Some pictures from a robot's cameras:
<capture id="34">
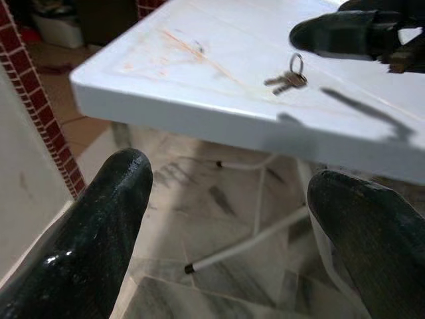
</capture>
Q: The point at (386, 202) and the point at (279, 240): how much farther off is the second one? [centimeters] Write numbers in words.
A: Ninety centimetres.
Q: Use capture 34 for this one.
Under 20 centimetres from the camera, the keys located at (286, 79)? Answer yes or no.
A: No.
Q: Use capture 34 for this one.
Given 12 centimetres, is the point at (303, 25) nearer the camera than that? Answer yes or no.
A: No.
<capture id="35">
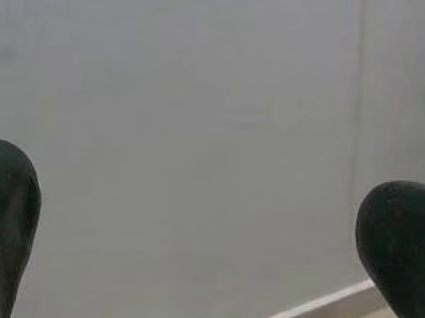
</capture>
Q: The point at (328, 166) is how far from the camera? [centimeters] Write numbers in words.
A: Eighty-nine centimetres.
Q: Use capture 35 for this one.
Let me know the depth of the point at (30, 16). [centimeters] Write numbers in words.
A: Fifty-eight centimetres.
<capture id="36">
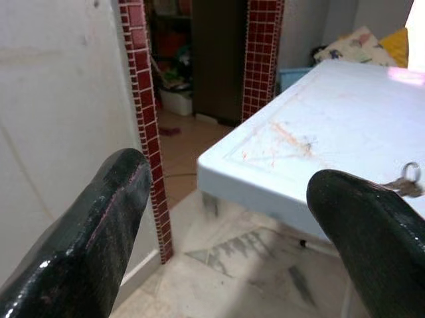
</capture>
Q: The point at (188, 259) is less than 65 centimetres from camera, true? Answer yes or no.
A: No.
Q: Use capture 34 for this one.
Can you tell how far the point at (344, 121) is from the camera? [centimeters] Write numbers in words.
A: Twenty-six centimetres.
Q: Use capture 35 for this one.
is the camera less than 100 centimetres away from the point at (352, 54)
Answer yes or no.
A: Yes.
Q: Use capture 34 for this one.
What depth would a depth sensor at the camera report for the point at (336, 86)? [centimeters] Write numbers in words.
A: Thirty-two centimetres.
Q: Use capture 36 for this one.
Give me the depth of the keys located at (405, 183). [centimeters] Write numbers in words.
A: Thirty-two centimetres.
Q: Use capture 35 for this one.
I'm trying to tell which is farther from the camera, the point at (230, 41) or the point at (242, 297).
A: The point at (242, 297).
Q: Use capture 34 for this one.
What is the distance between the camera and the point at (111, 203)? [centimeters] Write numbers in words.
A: Seven centimetres.
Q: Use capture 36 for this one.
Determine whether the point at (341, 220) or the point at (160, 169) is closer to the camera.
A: The point at (341, 220).
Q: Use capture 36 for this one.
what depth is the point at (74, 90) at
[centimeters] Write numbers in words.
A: Sixty-two centimetres.
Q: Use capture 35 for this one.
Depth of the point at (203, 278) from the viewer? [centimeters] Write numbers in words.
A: Eighty-nine centimetres.
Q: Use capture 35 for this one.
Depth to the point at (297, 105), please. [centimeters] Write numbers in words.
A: Eighty-one centimetres.
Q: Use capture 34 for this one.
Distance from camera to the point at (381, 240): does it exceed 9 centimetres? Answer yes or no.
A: No.
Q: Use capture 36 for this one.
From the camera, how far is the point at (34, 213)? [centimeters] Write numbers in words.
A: Sixty-three centimetres.
